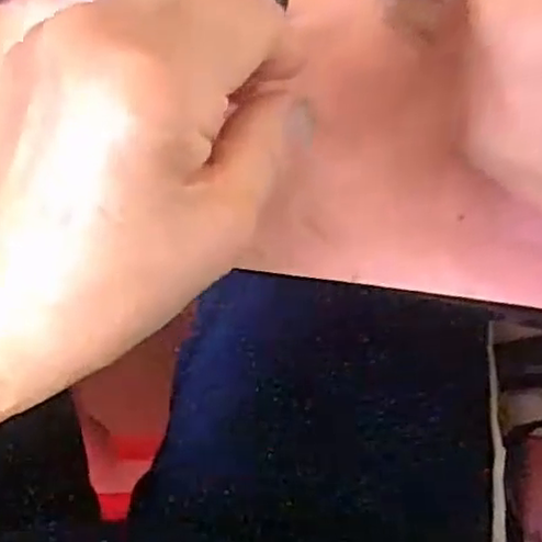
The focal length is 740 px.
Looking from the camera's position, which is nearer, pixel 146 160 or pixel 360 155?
pixel 146 160

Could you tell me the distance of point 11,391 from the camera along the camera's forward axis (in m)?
0.190

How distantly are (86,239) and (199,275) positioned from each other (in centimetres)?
3.4

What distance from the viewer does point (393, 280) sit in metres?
0.266

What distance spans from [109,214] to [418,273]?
0.130m

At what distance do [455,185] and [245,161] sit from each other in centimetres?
10.1

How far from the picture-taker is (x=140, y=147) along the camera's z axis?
0.168 metres

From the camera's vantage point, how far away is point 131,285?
0.183 m

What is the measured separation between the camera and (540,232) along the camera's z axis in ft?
0.911

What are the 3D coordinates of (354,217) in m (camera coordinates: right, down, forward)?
(0.027, -0.018, 0.267)

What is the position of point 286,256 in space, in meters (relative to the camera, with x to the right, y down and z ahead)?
(0.004, -0.004, 0.262)

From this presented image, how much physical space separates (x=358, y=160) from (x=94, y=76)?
0.402 ft

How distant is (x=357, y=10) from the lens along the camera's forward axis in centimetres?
28.2

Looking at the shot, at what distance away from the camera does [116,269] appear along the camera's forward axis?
18.0 cm

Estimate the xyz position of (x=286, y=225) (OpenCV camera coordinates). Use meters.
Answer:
(0.004, -0.015, 0.262)

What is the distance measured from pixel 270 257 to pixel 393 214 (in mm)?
45

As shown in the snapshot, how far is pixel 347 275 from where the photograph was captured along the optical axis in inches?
10.44

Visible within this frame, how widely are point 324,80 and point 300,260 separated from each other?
0.062m

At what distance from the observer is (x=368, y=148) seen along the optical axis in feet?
0.889
